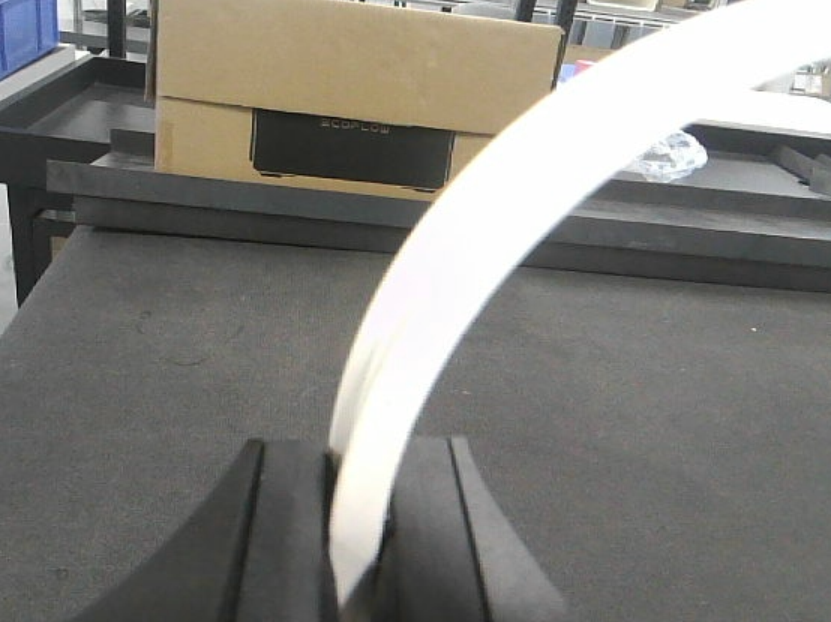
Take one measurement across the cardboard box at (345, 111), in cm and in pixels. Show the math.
True size: about 22.0 cm
Edges: (336, 191), (359, 4)
Apparent size = sqrt((359 - 336)^2 + (191 - 4)^2) = 188 px
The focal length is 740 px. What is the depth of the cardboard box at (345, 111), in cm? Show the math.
Distance from the camera = focal length * true size / apparent size = 740 * 22.0 / 188 = 86.6 cm
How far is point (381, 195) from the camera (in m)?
0.923
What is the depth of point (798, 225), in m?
1.055
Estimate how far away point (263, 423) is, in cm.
61.1
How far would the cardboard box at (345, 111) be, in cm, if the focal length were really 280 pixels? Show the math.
Distance from the camera = focal length * true size / apparent size = 280 * 22.0 / 188 = 32.8 cm
